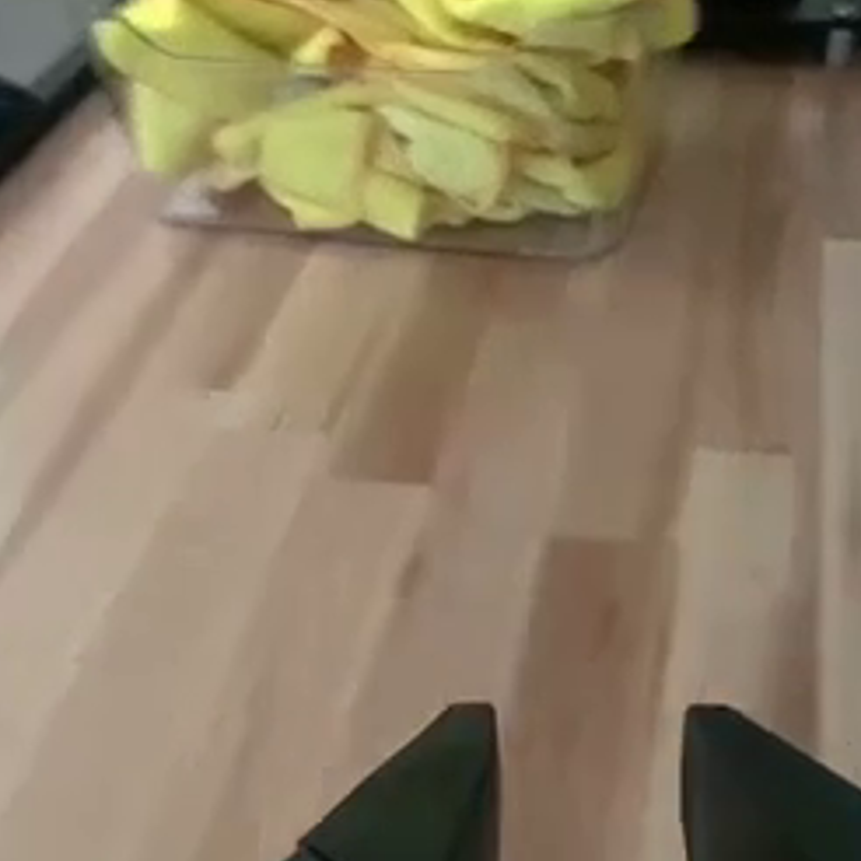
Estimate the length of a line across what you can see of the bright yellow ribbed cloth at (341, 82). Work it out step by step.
Actual span ≈ 21.8 cm
Edges: (131, 82), (638, 82)
Span in pixels = 638 - 131 = 507 px
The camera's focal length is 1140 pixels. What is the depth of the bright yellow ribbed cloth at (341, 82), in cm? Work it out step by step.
Depth = focal length * actual span / span in pixels = 1140 * 21.8 / 507 = 49.0 cm
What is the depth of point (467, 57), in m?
0.44
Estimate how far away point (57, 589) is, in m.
0.37
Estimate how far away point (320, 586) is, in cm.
36.6
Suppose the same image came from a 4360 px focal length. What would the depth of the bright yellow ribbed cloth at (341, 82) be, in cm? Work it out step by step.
Depth = focal length * actual span / span in pixels = 4360 * 21.8 / 507 = 187.5 cm
